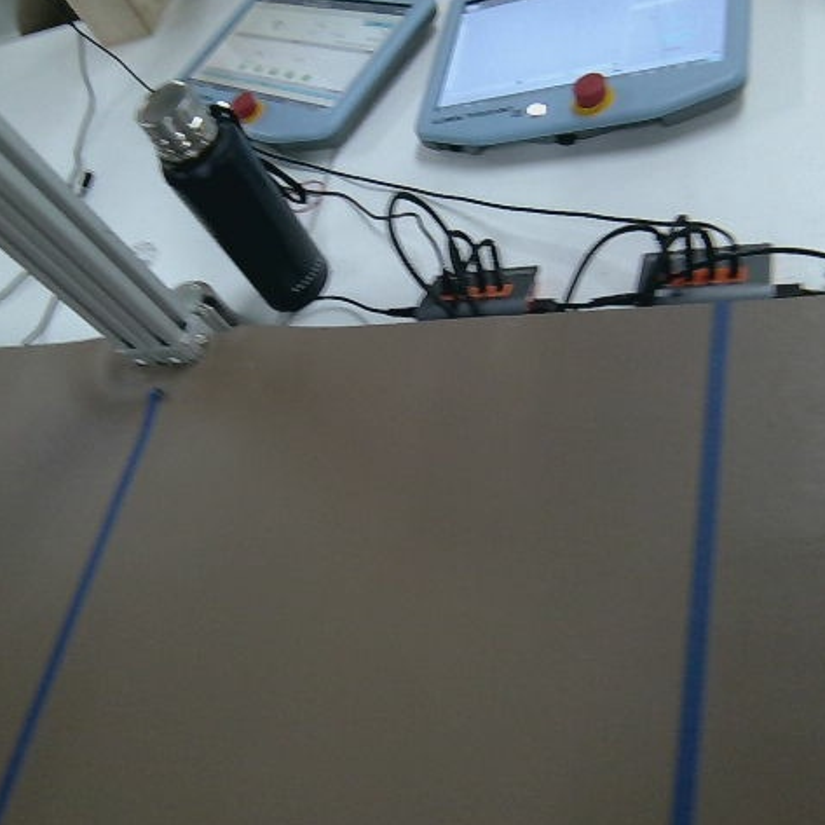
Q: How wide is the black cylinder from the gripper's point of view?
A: 63 mm
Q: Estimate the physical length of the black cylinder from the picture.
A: 190 mm
